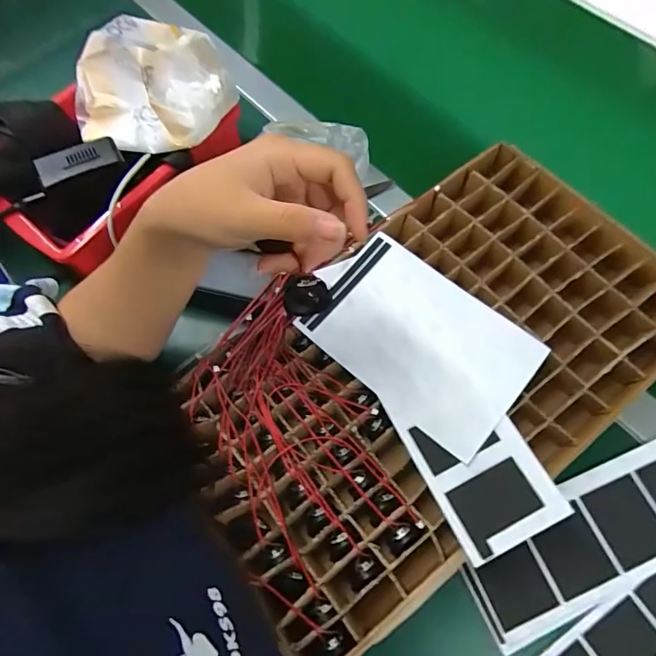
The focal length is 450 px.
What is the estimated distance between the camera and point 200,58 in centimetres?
41.4

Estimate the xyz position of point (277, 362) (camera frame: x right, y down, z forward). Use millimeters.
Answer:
(-43, 29, 379)

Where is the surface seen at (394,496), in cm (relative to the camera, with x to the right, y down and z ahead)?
(5.0, 12.7, 33.8)

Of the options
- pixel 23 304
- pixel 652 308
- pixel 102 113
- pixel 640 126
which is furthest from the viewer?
pixel 640 126

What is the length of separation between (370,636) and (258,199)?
0.29 metres

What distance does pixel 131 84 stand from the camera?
1.483 ft

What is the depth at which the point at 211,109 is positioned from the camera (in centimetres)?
41.9

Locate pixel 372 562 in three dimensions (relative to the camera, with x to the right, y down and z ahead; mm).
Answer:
(33, 175, 333)

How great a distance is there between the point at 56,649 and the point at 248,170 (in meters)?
0.23

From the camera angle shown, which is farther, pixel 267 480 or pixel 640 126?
pixel 640 126

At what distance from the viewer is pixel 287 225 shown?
8.55 inches

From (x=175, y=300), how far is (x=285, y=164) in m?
0.14

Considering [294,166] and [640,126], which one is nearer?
[294,166]

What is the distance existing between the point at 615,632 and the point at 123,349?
0.43m

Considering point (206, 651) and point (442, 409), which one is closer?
point (206, 651)

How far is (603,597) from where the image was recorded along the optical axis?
34.1cm

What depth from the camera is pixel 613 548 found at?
355 millimetres

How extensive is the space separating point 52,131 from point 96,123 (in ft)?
0.15

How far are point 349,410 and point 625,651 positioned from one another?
0.27 metres

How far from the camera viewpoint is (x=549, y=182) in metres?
0.44

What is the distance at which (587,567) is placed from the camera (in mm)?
349

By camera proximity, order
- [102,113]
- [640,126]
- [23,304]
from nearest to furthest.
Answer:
[23,304]
[102,113]
[640,126]

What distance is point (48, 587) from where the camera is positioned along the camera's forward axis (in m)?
0.20
